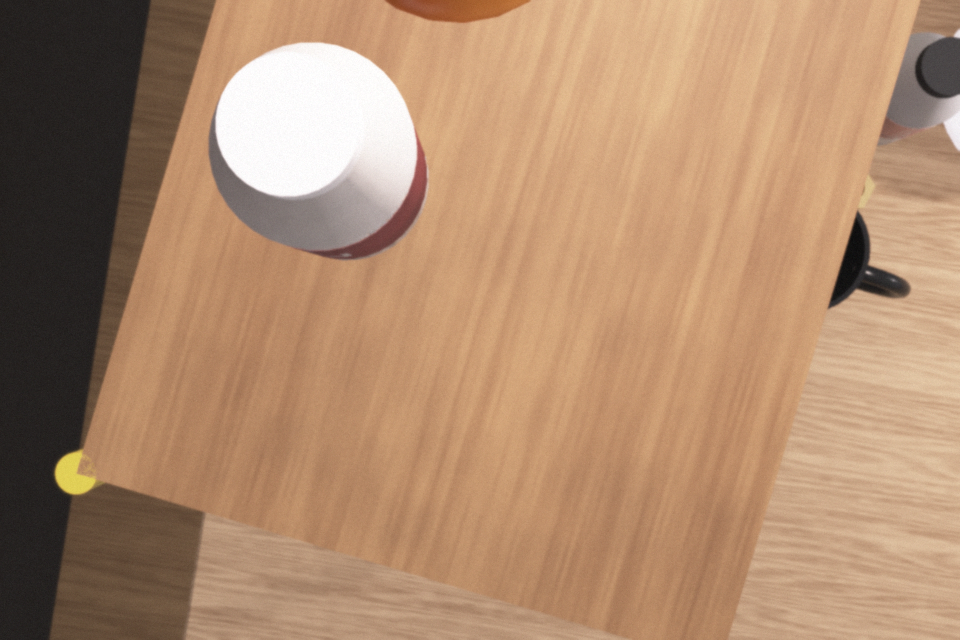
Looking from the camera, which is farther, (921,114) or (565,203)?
(921,114)

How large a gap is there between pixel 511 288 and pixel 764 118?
0.092m

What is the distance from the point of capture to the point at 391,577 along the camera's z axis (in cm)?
97.1

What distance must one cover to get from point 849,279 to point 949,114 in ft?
0.339

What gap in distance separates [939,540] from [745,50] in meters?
0.570

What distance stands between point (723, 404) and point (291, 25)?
174 millimetres

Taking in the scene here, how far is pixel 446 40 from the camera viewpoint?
1.580 feet

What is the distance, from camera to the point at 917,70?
822 millimetres

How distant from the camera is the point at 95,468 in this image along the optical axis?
483 mm

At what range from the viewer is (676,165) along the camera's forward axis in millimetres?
482

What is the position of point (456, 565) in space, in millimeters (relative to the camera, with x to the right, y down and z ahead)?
(-7, 74, 483)

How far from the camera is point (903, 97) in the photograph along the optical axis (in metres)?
0.847

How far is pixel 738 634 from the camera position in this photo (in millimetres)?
971

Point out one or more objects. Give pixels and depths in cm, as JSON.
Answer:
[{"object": "bottle", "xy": [319, 152], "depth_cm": 33.4}]

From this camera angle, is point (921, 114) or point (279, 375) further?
point (921, 114)

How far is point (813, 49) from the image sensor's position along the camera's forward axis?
48.1cm

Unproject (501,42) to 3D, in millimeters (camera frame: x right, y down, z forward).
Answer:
(7, -84, 482)

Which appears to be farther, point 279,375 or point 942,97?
point 942,97
